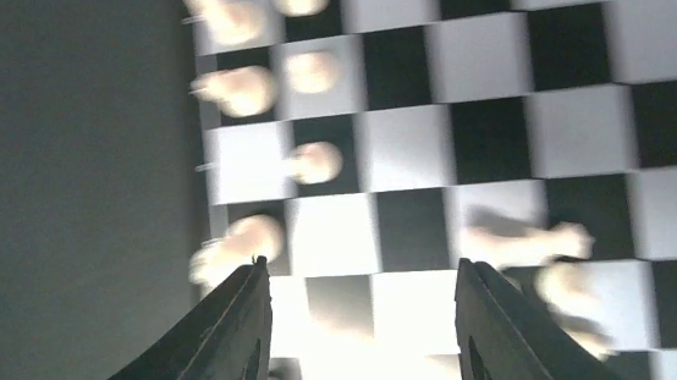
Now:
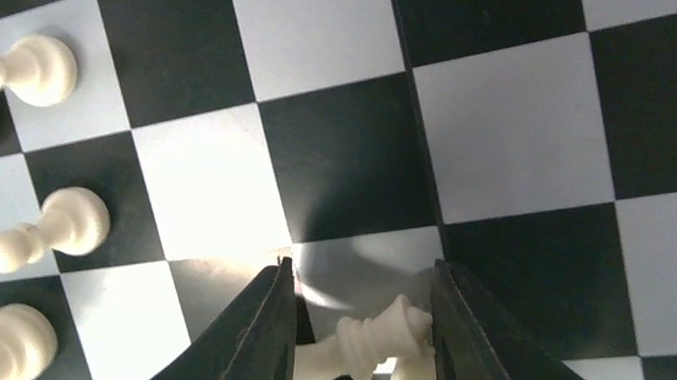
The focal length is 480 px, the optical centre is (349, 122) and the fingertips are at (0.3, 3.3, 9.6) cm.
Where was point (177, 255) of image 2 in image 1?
[381, 189]
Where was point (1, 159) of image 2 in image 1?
[276, 122]
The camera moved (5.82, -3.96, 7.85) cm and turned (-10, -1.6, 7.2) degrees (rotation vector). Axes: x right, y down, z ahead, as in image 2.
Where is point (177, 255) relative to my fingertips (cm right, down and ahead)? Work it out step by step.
Same point in image 1: (381, 189)
Lens distortion: small
Without the rotation = (381, 189) rotated by (10, 1.6, -7.2) degrees = (397, 100)
Shift in x = 397 - 177 = 220 px
Pixels from centre = 397 - 349 = 48 px
Depth = (focal length * move right - pixels from centre * move ahead) / shift = (480 * 5.82 - 48 * 7.85) / 220 = (2793.6 - 376.8) / 220 = 2416.8 / 220 = 11.0 cm
Right of the camera = (x - centre x) * depth / focal length = (177 - 349) * 11.0 / 480 = -3.9 cm
Down from the camera = (y - centre y) * depth / focal length = (255 - 122) * 11.0 / 480 = 3.0 cm
From the fingertips = (right, down, depth) - fingertips = (-3.9, 3.0, 11.0) - (0.3, 3.3, 9.6) = (-4.2, -0.3, 1.4) cm
Between the fingers? maybe
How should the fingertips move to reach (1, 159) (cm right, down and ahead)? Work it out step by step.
Same point in image 1: (276, 122)
Lens distortion: small
Without the rotation = (276, 122) rotated by (10, 1.6, -7.2) degrees = (284, 46)
Shift in x = 284 - 1 = 283 px
Pixels from centre = 284 - 349 = -65 px
Depth = (focal length * move right - pixels from centre * move ahead) / shift = (480 * 5.82 - (-65) * 7.85) / 283 = (2793.6 - (-510.25)) / 283 = 3303.85 / 283 = 11.7 cm
Right of the camera = (x - centre x) * depth / focal length = (1 - 349) * 11.7 / 480 = -8.5 cm
Down from the camera = (y - centre y) * depth / focal length = (159 - 122) * 11.7 / 480 = 0.9 cm
From the fingertips = (right, down, depth) - fingertips = (-8.5, 0.9, 11.7) - (0.3, 3.3, 9.6) = (-8.8, -2.4, 2.1) cm
Between the fingers? no
